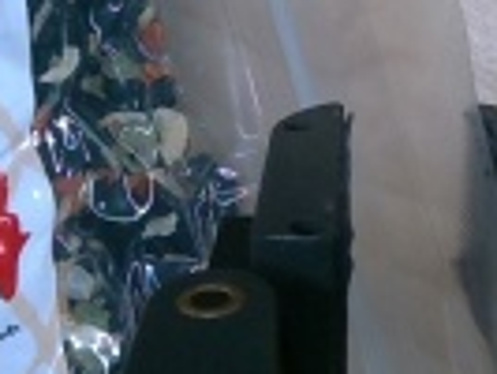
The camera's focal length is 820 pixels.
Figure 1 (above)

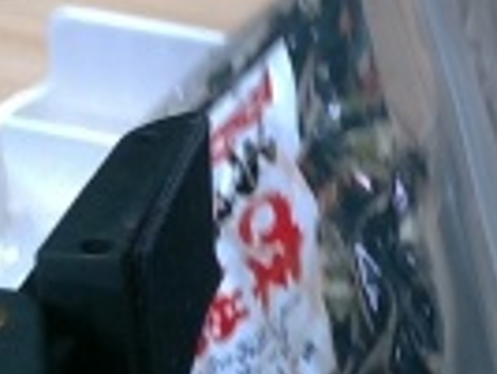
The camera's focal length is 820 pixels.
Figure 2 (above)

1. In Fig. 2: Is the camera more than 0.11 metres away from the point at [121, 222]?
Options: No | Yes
No
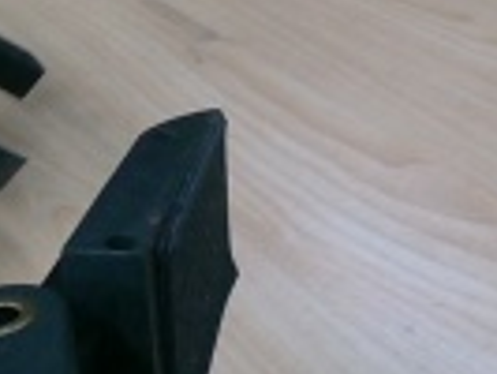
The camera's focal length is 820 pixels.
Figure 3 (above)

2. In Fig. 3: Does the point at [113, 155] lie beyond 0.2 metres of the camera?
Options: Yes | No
Yes
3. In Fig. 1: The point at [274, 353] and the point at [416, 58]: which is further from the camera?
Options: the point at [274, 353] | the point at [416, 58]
the point at [416, 58]
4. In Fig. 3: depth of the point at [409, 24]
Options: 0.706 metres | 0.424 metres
0.424 metres
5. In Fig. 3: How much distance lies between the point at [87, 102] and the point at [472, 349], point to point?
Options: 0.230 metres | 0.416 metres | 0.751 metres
0.230 metres
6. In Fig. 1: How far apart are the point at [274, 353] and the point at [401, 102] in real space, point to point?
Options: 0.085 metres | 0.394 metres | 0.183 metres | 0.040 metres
0.085 metres
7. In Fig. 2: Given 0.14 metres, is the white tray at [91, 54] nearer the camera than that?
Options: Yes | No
No
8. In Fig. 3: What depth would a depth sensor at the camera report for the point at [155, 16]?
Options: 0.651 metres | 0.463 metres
0.463 metres
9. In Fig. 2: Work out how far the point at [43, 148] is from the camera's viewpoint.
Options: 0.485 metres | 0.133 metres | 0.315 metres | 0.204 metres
0.315 metres
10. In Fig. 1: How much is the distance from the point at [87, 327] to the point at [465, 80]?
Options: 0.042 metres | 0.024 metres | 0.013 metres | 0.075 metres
0.075 metres
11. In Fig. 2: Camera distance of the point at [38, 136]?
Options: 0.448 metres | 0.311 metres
0.311 metres
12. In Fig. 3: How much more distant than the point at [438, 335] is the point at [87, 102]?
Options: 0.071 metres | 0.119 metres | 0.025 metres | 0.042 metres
0.119 metres
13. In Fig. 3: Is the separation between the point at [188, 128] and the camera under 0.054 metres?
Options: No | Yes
No
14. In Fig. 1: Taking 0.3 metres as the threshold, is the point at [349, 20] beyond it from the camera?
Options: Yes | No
No
